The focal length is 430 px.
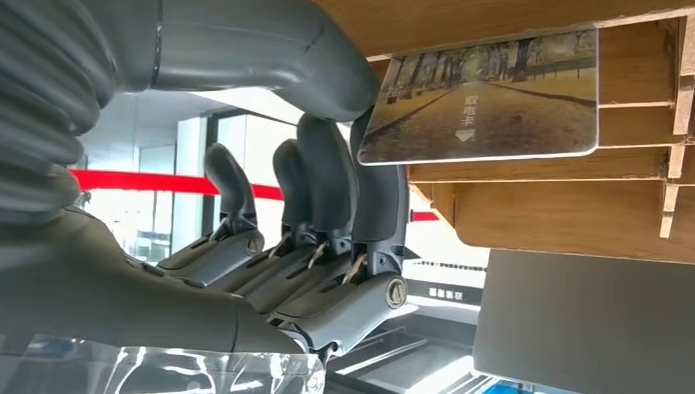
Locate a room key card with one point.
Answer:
[488,98]

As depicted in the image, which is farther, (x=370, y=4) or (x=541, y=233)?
(x=541, y=233)

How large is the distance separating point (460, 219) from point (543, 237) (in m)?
0.042

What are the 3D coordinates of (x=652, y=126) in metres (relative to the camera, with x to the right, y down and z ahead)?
(0.092, -0.021, 0.124)

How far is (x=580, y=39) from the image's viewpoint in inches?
3.67

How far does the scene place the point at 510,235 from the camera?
211 mm

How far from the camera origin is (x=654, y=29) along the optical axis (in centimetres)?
11.1

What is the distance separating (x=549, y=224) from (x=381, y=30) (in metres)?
0.132

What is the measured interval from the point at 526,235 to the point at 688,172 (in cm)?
8.1

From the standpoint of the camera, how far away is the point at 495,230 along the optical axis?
216mm

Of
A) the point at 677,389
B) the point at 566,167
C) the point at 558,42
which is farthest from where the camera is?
the point at 677,389

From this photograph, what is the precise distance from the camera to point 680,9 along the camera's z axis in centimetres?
8.5

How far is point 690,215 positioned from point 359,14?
0.525 feet

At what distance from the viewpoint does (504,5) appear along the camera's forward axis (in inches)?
4.16

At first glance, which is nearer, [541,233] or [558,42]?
[558,42]

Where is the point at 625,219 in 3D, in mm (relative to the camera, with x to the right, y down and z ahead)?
(125, 10, 185)

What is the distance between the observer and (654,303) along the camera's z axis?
0.245m

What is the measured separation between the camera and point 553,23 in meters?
0.099
